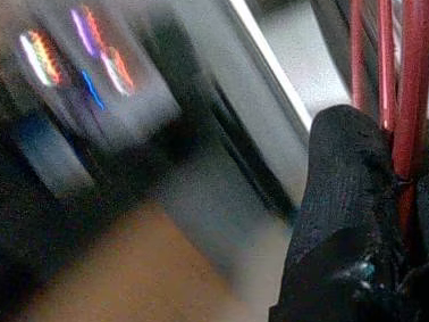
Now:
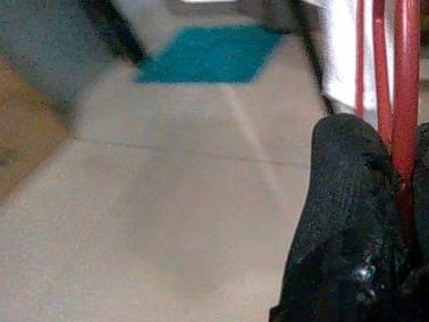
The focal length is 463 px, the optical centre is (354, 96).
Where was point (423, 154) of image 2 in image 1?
on the gripper
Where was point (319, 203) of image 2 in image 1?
on the gripper
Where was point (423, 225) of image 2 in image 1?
on the gripper
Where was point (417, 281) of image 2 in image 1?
on the gripper
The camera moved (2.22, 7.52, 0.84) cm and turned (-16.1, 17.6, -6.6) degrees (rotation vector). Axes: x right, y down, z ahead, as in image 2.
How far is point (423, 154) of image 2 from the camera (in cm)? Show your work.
In image 1: it moves with the camera, so can't triangulate
Depth ~ 7.8 cm
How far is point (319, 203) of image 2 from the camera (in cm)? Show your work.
In image 1: it moves with the camera, so can't triangulate
Depth ~ 6.8 cm
